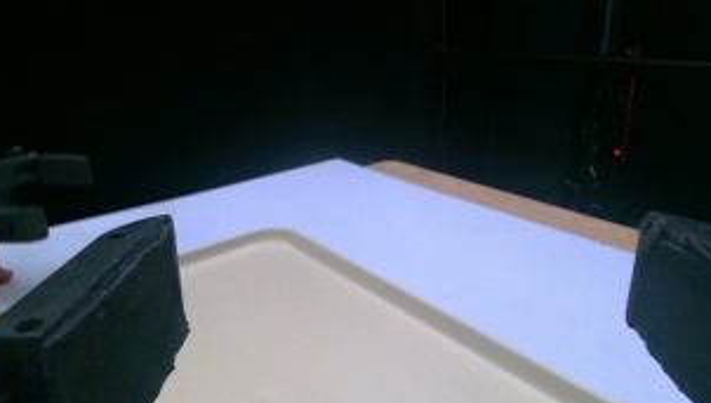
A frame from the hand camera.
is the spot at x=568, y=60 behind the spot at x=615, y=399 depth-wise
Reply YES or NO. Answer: YES.
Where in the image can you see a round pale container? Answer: Not found.
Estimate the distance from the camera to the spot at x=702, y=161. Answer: About 1.61 m.
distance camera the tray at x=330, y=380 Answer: About 0.30 m.
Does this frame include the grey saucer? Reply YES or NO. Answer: NO.
